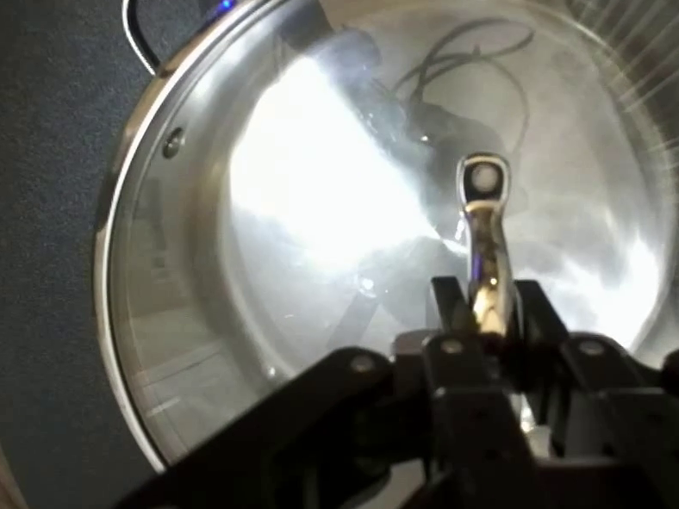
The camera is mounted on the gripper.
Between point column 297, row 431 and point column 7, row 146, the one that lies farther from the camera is point column 7, row 146.
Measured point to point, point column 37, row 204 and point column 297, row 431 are 0.294 m apart.
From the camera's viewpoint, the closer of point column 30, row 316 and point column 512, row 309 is point column 512, row 309.
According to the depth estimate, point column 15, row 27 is 0.320 m from the camera.
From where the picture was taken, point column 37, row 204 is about 0.345 m away.
